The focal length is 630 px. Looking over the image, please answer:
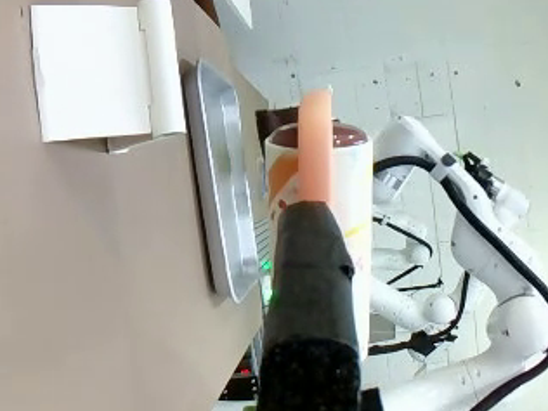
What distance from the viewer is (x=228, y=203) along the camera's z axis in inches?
42.34

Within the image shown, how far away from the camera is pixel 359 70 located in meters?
3.987

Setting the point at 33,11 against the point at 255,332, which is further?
the point at 255,332

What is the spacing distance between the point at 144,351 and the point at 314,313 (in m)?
0.493

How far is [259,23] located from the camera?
4099 millimetres

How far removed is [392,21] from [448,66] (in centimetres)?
46.1

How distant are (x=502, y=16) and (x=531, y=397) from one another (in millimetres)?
2525

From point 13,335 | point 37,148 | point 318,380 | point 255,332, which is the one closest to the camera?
point 318,380

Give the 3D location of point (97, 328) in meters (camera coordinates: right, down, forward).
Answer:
(-0.140, 0.097, 0.481)

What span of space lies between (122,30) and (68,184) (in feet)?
0.410

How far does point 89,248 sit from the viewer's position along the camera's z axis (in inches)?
19.18

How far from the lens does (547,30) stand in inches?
146.32

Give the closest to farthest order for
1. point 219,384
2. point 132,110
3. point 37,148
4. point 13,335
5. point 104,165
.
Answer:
1. point 13,335
2. point 37,148
3. point 132,110
4. point 104,165
5. point 219,384

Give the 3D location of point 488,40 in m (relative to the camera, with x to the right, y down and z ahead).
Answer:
(1.376, -1.068, 3.803)

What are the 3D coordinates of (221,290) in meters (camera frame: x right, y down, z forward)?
(-0.075, 0.120, 0.883)

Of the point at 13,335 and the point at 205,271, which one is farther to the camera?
the point at 205,271

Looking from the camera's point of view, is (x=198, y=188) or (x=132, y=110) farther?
(x=198, y=188)

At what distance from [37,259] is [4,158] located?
2.87 inches

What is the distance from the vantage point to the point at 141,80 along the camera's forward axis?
46.6 centimetres

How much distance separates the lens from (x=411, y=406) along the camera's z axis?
994mm

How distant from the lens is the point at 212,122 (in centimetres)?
103.3

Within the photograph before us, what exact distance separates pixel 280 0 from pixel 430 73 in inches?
43.46

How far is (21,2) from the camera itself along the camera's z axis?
41.0 cm
